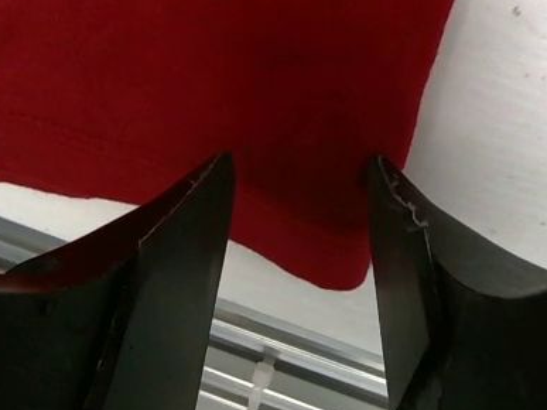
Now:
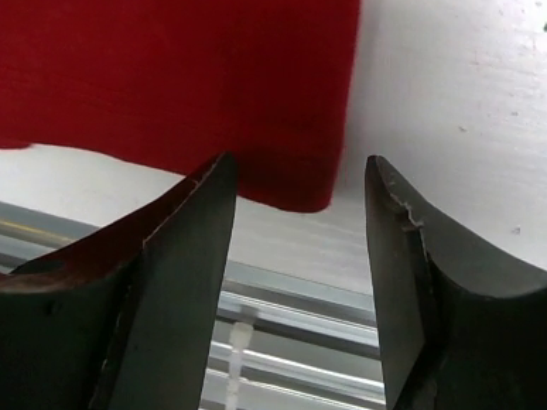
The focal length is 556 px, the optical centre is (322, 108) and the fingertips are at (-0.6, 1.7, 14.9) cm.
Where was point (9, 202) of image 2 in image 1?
[61, 237]
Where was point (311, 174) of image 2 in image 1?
[347, 256]
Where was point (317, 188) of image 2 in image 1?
[351, 270]
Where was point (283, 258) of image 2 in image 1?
[312, 317]
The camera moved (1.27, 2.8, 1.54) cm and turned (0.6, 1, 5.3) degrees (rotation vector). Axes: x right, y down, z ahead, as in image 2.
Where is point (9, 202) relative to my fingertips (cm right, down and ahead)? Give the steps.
In image 1: (61, 237)
Lens distortion: small
Without the rotation = (61, 237) rotated by (-0.6, -1, -5.3) degrees = (62, 269)
Disparity in y = 269 - 202 = 67 px
Pixels from centre = 269 - 108 = 161 px
Depth = (focal length * move down - pixels from centre * move ahead) / disparity = (556 * 2.8 - 161 * 1.54) / 67 = (1556.8 - 247.94) / 67 = 1308.86 / 67 = 19.5 cm
Right of the camera ~ -11.1 cm
Down from the camera ~ 3.4 cm
From the fingertips = (right, down, depth) - fingertips = (-11.1, 3.4, 19.5) - (-0.6, 1.7, 14.9) = (-10.5, 1.7, 4.6) cm
Between the fingers? no
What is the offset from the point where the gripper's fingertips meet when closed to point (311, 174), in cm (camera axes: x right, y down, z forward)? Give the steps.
In image 1: (347, 256)
Lens distortion: small
Without the rotation = (347, 256) rotated by (-0.6, -1, -5.3) degrees = (351, 260)
Disparity in y = 260 - 174 = 86 px
Pixels from centre = 260 - 108 = 152 px
Depth = (focal length * move down - pixels from centre * move ahead) / disparity = (556 * 2.8 - 152 * 1.54) / 86 = (1556.8 - 234.08) / 86 = 1322.72 / 86 = 15.4 cm
Right of the camera = (x - centre x) * depth / focal length = (311 - 322) * 15.4 / 556 = -0.3 cm
Down from the camera = (y - centre y) * depth / focal length = (174 - 108) * 15.4 / 556 = 1.8 cm
From the fingertips = (right, down, depth) - fingertips = (-0.3, 1.8, 15.4) - (-0.6, 1.7, 14.9) = (0.3, 0.1, 0.5) cm
Between the fingers? yes
